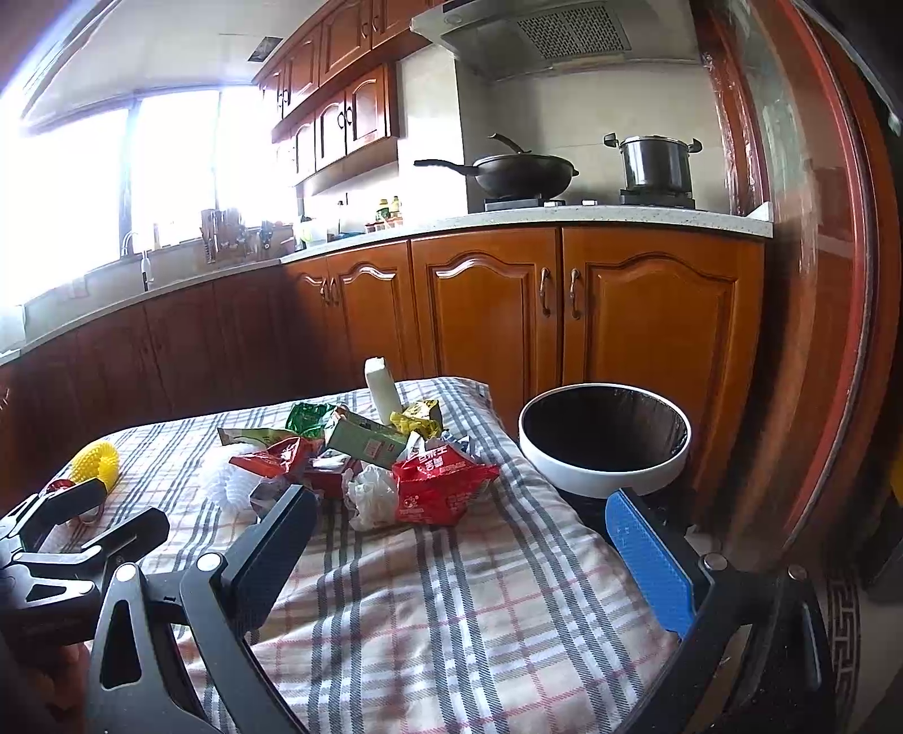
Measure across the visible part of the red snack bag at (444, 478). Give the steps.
Real size ~ 6.2 cm
Edge pixels: (442, 524), (447, 444)
Apparent size = sqrt((447 - 442)**2 + (524 - 444)**2) = 80 px
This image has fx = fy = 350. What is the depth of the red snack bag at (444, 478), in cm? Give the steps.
Distance from the camera = focal length * real size / apparent size = 350 * 6.2 / 80 = 27.1 cm
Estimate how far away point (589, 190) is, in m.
1.071
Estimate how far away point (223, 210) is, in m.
1.406
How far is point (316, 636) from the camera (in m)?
0.170
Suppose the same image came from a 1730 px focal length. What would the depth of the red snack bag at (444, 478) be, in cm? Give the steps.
Distance from the camera = focal length * real size / apparent size = 1730 * 6.2 / 80 = 134.1 cm
